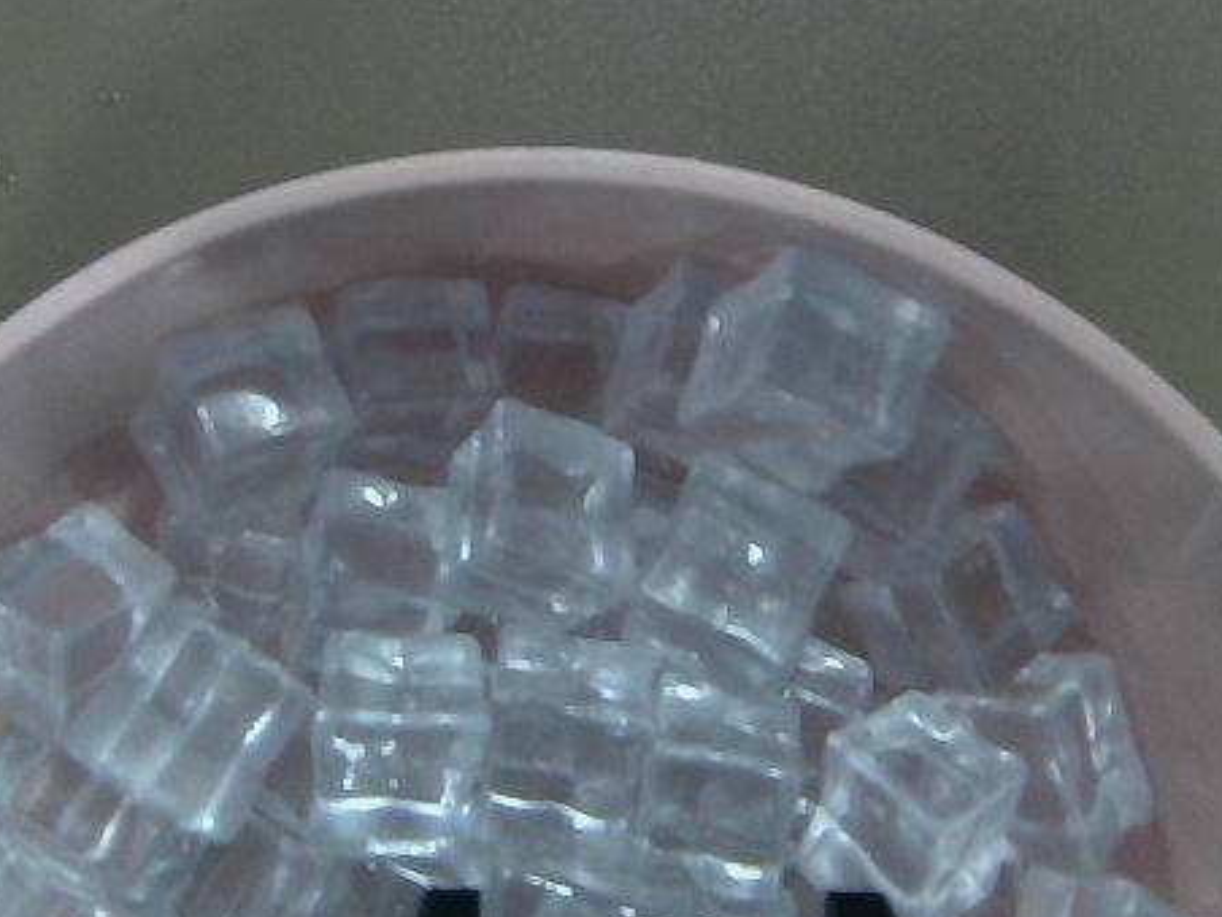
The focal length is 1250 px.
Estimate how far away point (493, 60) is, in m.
0.23
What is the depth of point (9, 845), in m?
0.18
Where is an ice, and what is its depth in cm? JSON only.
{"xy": [817, 361], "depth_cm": 15.4}
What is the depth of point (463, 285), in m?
0.17
